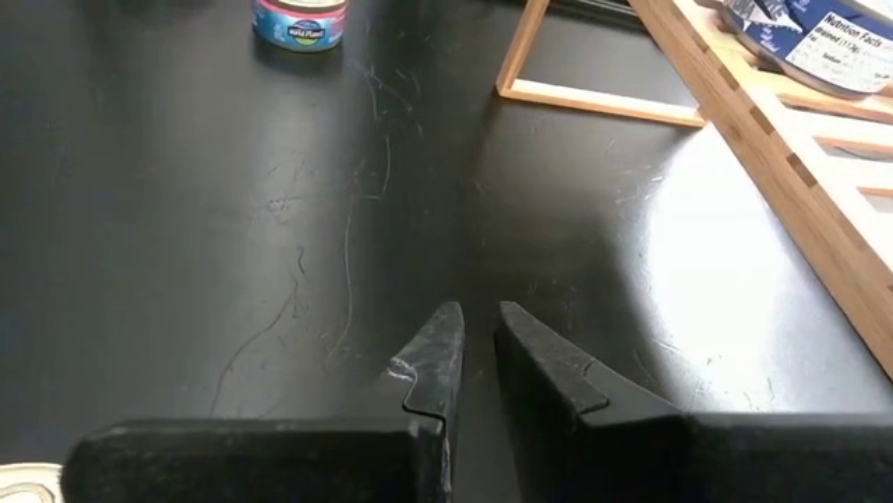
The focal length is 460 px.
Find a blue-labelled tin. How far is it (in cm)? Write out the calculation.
Position in the image: (299, 23)
Opposite edges: (254, 25), (342, 25)
Size in the image = 342 - 254 = 88 px
Physical size ≈ 7.3 cm
Distance = focal length * physical size / size in the image = 460 * 7.3 / 88 = 38.2 cm
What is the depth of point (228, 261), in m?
0.26
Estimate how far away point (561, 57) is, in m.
0.51
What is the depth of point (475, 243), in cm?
32.0
